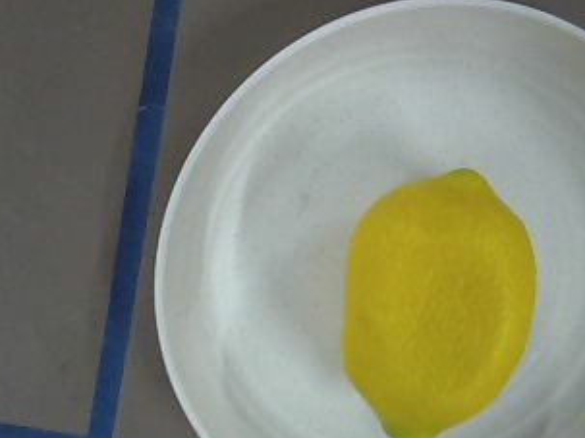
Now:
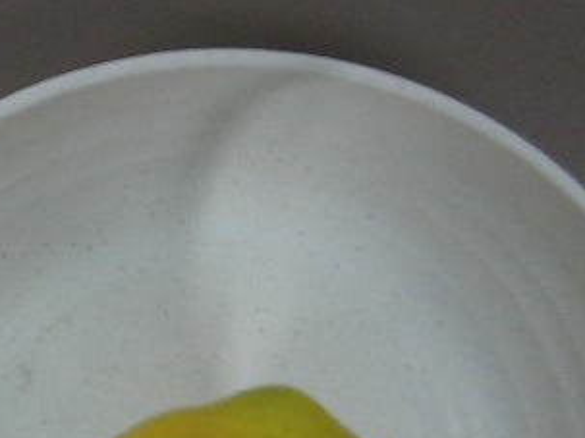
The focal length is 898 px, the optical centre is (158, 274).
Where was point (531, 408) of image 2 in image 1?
out of view
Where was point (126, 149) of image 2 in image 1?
[366, 59]
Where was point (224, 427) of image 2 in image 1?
[445, 194]
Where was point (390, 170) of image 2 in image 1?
[517, 62]
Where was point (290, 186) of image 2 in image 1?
[458, 76]
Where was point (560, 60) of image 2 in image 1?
out of view
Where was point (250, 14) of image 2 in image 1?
out of view
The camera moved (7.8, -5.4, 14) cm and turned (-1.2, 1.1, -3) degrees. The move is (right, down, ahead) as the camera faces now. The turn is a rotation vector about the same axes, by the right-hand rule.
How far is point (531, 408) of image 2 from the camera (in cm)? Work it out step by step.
Same point in image 1: out of view, so can't triangulate
Depth ≈ 19.3 cm
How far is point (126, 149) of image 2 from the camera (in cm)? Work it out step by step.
Same point in image 1: (366, 59)
Lens distortion: small
Without the rotation = (366, 59) rotated by (1.2, -1.1, 3) degrees = (360, 51)
Parallax in x = 360 − 126 = 234 px
Pixels from centre = 360 − 158 = 202 px
Depth = (focal length × move right − pixels from centre × move ahead) / parallax = (898 × 7.8 − 202 × 14) / 234 = (7004.4 − 2828) / 234 = 4176.4 / 234 = 17.8 cm
